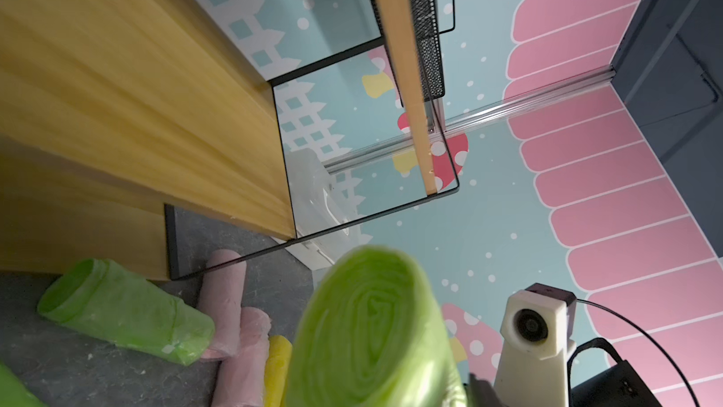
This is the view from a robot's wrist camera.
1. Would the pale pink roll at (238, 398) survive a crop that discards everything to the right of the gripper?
yes
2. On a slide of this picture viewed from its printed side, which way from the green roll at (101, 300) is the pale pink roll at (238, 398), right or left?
right
